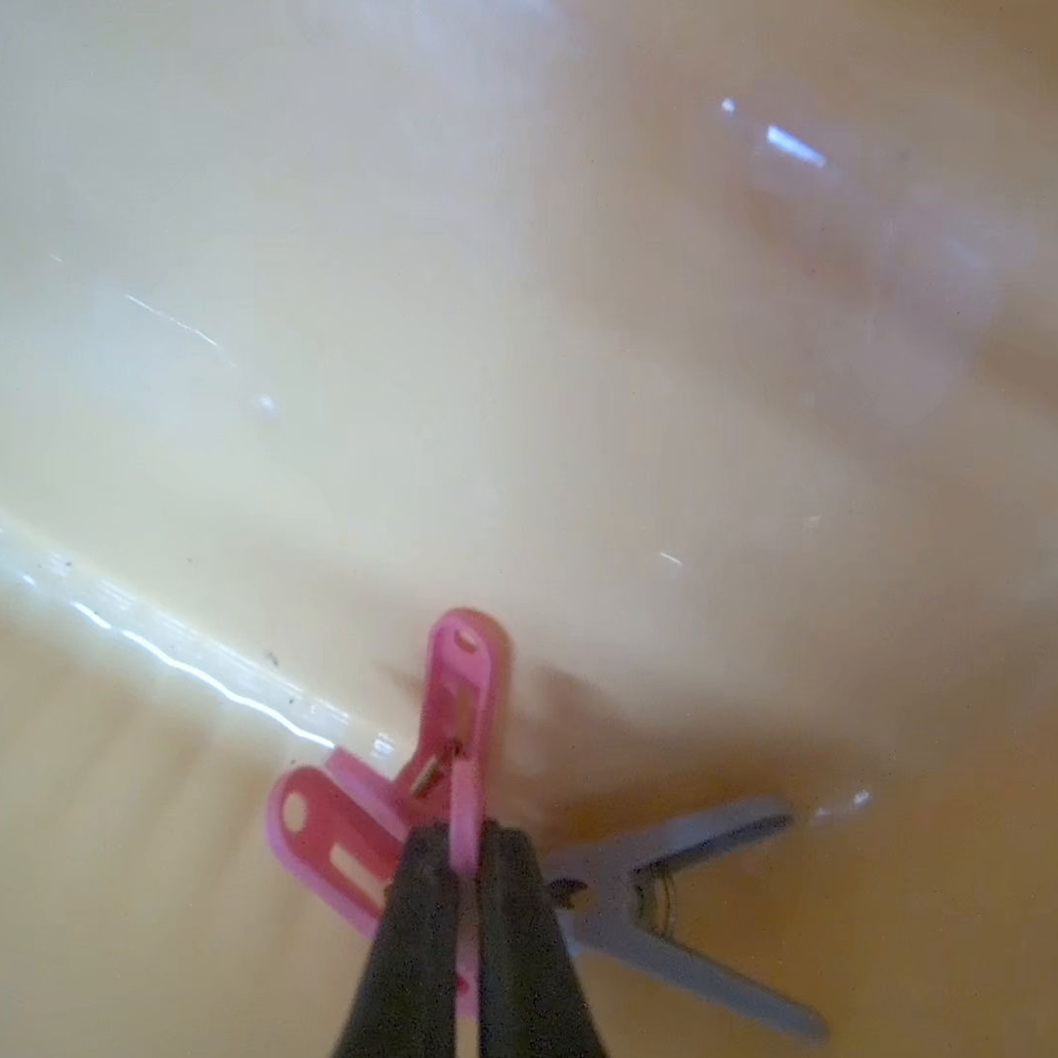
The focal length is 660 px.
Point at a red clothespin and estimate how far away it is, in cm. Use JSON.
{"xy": [339, 816], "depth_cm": 11.4}
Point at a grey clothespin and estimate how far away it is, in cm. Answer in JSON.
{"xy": [626, 869], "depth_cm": 12.0}
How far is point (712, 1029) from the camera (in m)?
0.111
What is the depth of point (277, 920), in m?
0.120
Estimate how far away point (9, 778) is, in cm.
11.7
